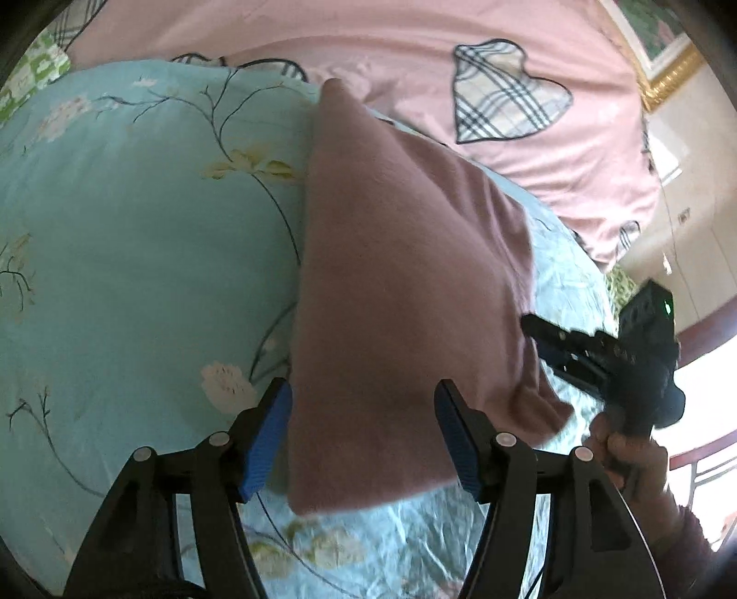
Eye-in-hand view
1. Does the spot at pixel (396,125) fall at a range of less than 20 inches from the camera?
yes
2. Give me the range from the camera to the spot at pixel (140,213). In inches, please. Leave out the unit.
5.4
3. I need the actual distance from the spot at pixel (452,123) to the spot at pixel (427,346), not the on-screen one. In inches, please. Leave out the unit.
12.1
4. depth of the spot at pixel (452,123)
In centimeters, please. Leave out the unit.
29.2
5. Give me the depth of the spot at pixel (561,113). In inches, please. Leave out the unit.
10.5
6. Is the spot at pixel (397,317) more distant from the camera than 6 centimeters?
yes
